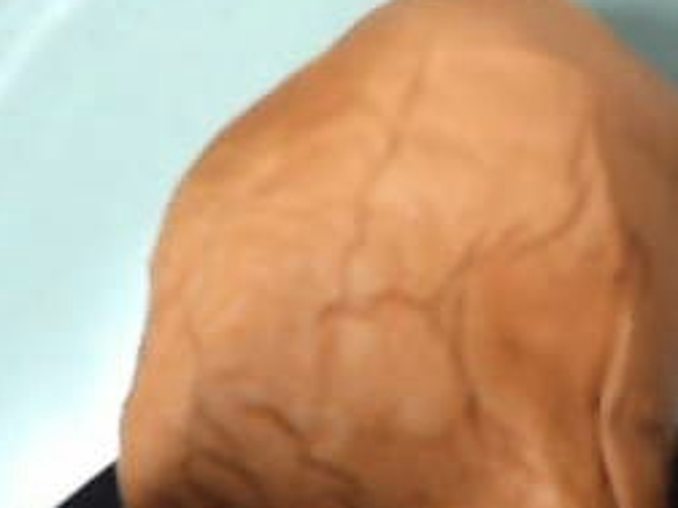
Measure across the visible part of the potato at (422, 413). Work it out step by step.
Real size ≈ 4.3 cm
Opposite edges: (132, 383), (675, 440)
Size in the image = √((675 - 132)² + (440 - 383)²) = 546 px
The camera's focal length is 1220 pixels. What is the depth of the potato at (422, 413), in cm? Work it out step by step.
Depth = focal length · real size / size in the image = 1220 · 4.3 / 546 = 9.6 cm
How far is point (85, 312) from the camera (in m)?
0.155
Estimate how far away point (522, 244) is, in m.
0.091
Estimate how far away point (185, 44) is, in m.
0.155
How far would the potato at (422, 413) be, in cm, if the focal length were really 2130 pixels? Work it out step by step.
Depth = focal length · real size / size in the image = 2130 · 4.3 / 546 = 16.8 cm
